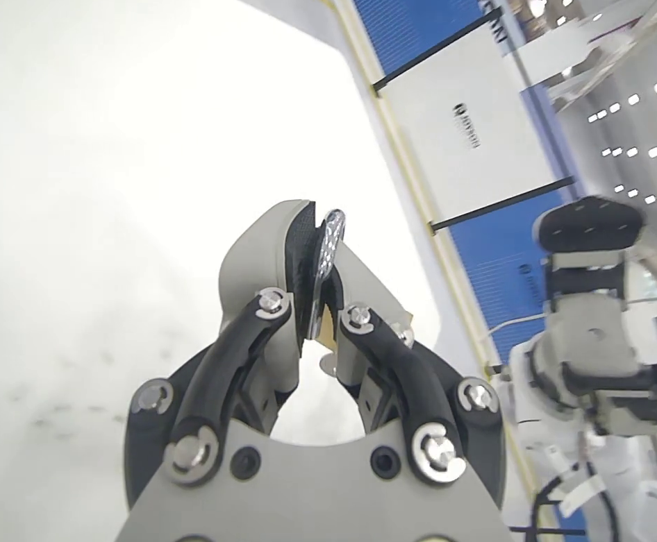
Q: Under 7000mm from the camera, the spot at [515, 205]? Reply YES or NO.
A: YES
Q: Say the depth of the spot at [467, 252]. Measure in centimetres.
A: It's 315.6cm away.
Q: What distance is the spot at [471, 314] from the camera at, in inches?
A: 131.2in.
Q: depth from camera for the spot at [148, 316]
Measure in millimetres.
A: 217mm or so.
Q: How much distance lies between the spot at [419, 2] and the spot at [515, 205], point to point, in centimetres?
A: The distance is about 196.5cm.
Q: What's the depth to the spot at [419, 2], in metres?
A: Looks like 2.605m.
